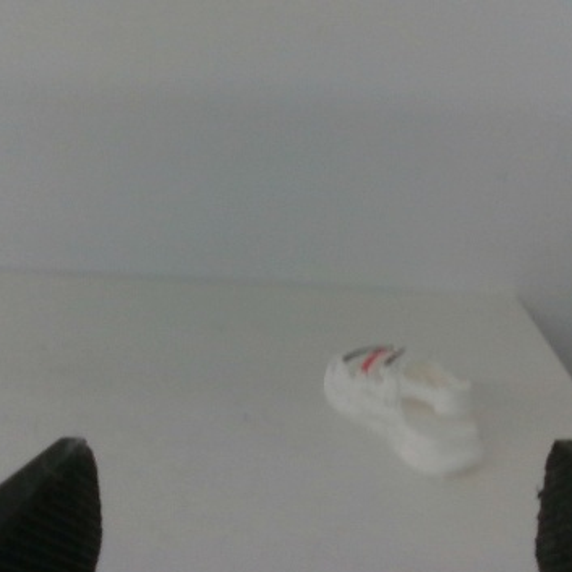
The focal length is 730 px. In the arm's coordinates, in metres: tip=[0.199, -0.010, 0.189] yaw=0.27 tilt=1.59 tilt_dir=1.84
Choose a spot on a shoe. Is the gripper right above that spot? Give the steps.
Shoe: at (404, 407)
Going straight down, the gripper lands: below the image
Error right in the image ≈ 0.070 m
Error up in the image ≈ 0.290 m
Image right, in the arm's axes = (cos(yaw), sin(yaw)) = (cos(0.27), sin(0.27)) = (0.964, 0.267)
Image up, in the arm's axes = (-sin(yaw), cos(yaw)) = (-0.267, 0.964)
Move = error right · image right + error up · image up = 0.070 · (0.964, 0.267) + 0.290 · (-0.267, 0.964) = (-0.010, 0.298) m
Goal = tip + move = (0.199, -0.010) + (-0.010, 0.298) = (0.189, 0.288) m
Distance to move = √((-0.010)² + 0.298²) = 0.298 m
Lined up (within 0.02 m)? 0.298 ≥ 0.02, so no
